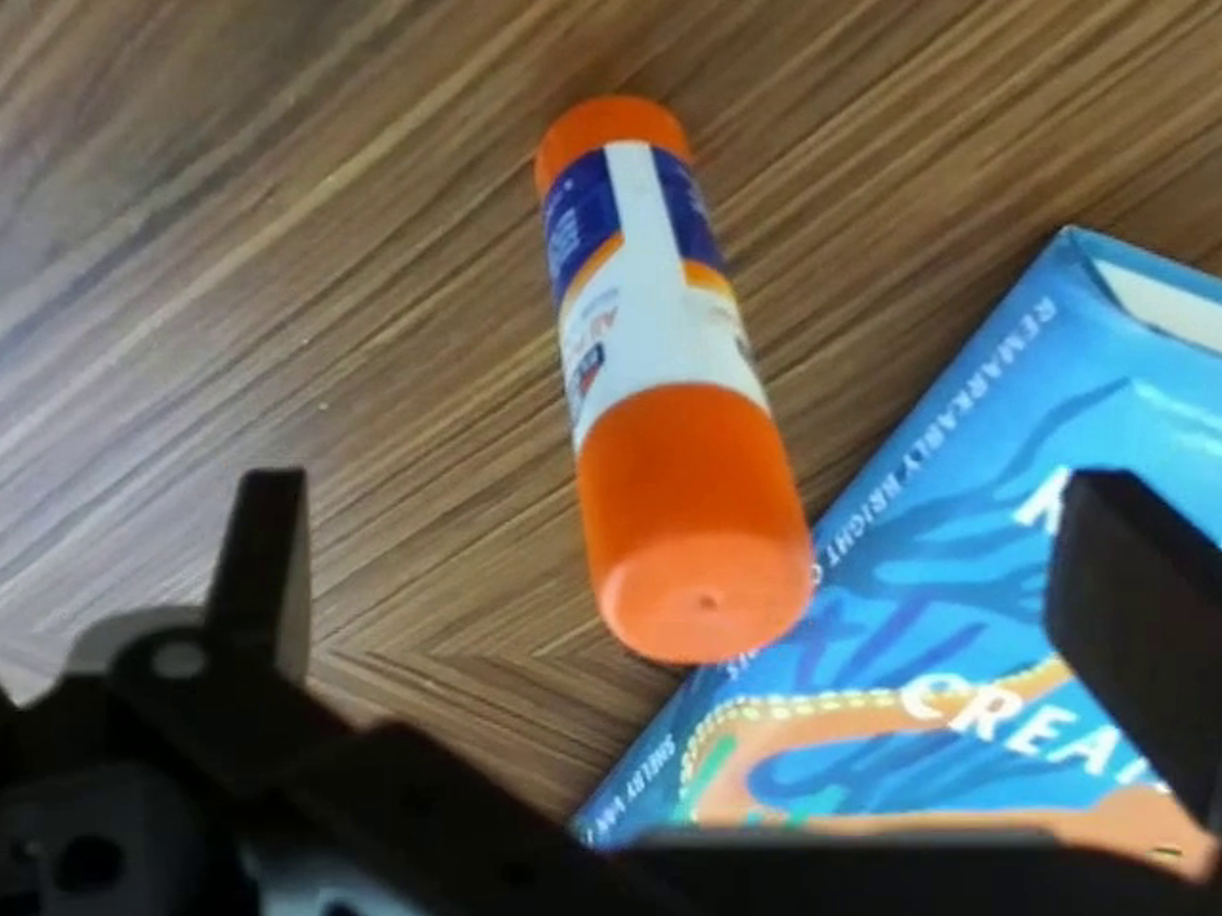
Operator: What is the distance between the camera and the desk located at (10, 192)? [millimeters] No need to be exact.
Robot: 257
Operator: Calculate the distance from the desk located at (10, 192) to the glue stick located at (643, 305). [millimeters] No need to be exact.
Robot: 124
Operator: How wide must the gripper open to fit around the glue stick located at (643, 305)? [millimeters] No need to be exact.
Robot: 26
